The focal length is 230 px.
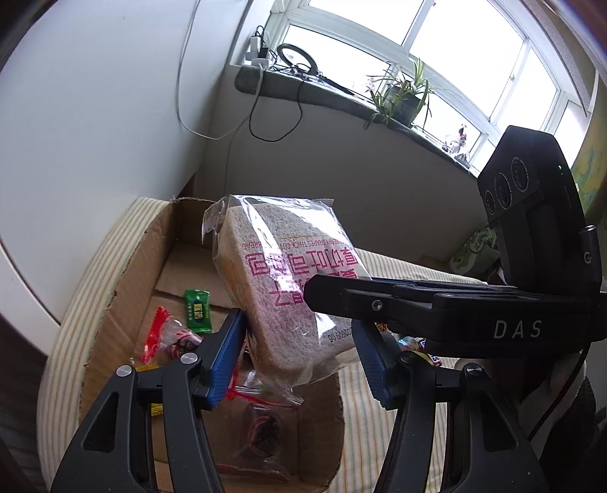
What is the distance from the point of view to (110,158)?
19.2 centimetres

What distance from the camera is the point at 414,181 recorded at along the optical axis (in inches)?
27.19

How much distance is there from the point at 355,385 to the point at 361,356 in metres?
0.156

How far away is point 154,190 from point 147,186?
0.036 m

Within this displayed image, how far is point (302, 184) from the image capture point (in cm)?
69.8

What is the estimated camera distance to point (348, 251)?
0.483ft

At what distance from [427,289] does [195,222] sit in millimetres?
243

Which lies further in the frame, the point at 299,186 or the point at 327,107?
the point at 299,186

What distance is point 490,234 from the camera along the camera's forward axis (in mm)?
776

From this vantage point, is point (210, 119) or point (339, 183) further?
point (339, 183)

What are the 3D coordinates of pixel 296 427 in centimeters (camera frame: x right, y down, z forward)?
(-0.3, 15.0, 15.9)

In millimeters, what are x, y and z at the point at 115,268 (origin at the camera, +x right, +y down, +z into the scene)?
(-211, 18, 207)

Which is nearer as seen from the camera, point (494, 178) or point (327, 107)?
point (494, 178)

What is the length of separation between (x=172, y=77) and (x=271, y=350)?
40.0 centimetres

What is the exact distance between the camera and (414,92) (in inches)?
20.15

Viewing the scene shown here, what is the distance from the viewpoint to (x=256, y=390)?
6.60 inches

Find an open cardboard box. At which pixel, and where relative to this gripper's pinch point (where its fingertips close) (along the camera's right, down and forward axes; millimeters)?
(125, 273), offset (-138, -18, 18)

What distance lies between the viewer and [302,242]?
0.136 metres

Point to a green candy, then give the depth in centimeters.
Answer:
[197,307], 20.7 centimeters
